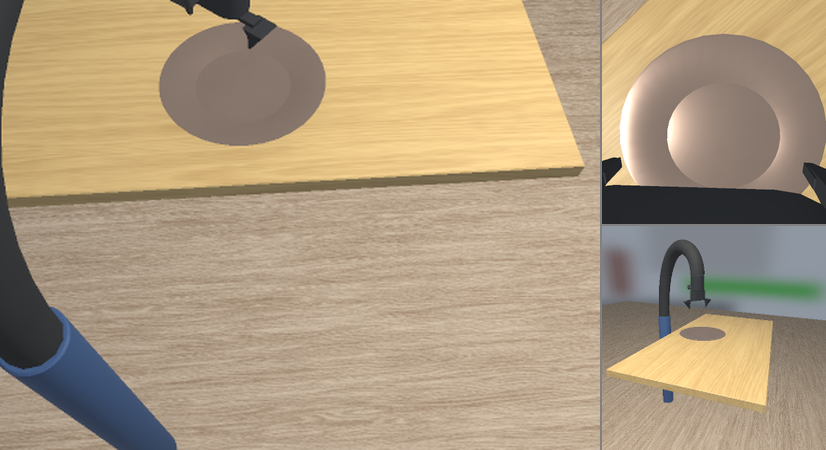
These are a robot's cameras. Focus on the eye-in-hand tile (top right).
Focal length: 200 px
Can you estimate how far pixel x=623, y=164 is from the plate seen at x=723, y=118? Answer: About 0.154 m.
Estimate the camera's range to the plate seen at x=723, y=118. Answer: About 0.253 m.
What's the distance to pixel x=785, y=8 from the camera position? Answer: About 0.223 m.
